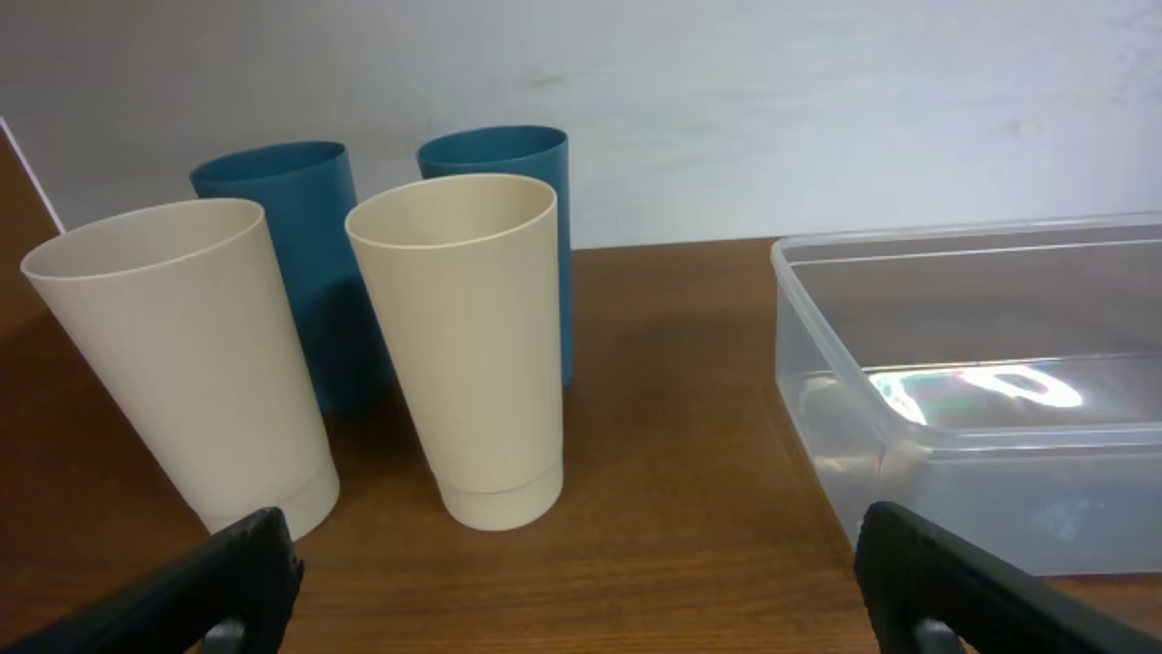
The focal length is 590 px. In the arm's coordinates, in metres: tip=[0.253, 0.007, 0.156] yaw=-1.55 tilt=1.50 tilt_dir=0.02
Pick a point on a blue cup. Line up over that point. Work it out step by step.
Blue cup: at (293, 175)
Where the gripper would land: below the image
Gap right in the image ≈ -0.160 m
Gap up in the image ≈ 0.258 m
Image right, in the arm's axes = (cos(yaw), sin(yaw)) = (cos(-1.55), sin(-1.55)) = (0.021, -1.000)
Image up, in the arm's axes = (-sin(yaw), cos(yaw)) = (1.000, 0.021)
Move = gap right · image right + gap up · image up = -0.160 · (0.021, -1.000) + 0.258 · (1.000, 0.021) = (0.255, 0.165) m
New position = tip + move = (0.253, 0.007) + (0.255, 0.165) = (0.508, 0.172) m
Length of the move = √(0.255² + 0.165²) = 0.304 m
Already lined up (within 0.02 m)? 0.304 ≥ 0.02, so no
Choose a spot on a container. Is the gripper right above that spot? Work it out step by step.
Container: at (970, 347)
Where the gripper would land: below the image
Gap right in the image ≈ 0.250 m
Gap up in the image ≈ 0.266 m
Image right, in the arm's axes = (cos(yaw), sin(yaw)) = (cos(-1.55), sin(-1.55)) = (0.021, -1.000)
Image up, in the arm's axes = (-sin(yaw), cos(yaw)) = (1.000, 0.021)
Move = gap right · image right + gap up · image up = 0.250 · (0.021, -1.000) + 0.266 · (1.000, 0.021) = (0.271, -0.244) m
New position = tip + move = (0.253, 0.007) + (0.271, -0.244) = (0.524, -0.237) m
Length of the move = √(0.271² + (-0.244)²) = 0.365 m
Lined up (within 0.02 m)? 0.365 ≥ 0.02, so no
